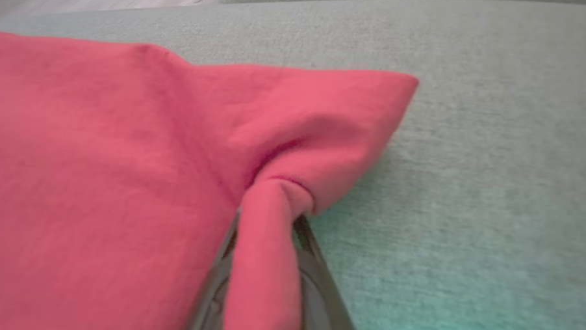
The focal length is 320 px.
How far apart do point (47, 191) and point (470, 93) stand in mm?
174

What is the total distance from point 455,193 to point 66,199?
133 mm

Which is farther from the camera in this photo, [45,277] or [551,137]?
[551,137]

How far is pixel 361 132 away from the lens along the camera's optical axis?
106 mm

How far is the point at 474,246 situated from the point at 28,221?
14.3 centimetres

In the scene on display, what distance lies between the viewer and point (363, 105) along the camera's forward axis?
112mm

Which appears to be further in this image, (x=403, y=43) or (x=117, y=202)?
(x=403, y=43)

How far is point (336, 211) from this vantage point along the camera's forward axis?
4.20 inches

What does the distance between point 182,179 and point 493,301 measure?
0.102 metres

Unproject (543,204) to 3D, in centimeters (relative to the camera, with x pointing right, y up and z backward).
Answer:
(7.9, -1.3, -10.5)

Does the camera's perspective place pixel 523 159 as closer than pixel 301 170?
No

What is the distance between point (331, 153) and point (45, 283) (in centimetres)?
9.5

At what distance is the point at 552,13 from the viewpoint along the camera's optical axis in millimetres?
211

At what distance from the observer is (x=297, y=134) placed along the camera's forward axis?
104 millimetres

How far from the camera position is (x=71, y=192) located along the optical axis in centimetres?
10.7

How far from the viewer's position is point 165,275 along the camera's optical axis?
3.52 inches

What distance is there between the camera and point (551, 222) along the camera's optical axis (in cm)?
10.1

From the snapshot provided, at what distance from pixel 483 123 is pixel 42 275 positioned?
164mm

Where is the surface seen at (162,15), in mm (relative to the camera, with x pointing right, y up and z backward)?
(-104, 119, -253)

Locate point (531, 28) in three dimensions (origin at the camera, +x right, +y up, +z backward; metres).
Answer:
(0.137, 0.078, -0.196)

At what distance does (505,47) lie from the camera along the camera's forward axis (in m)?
0.178

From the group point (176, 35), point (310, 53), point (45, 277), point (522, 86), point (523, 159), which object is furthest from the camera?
point (176, 35)

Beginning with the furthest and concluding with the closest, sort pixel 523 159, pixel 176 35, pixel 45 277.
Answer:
pixel 176 35 → pixel 523 159 → pixel 45 277
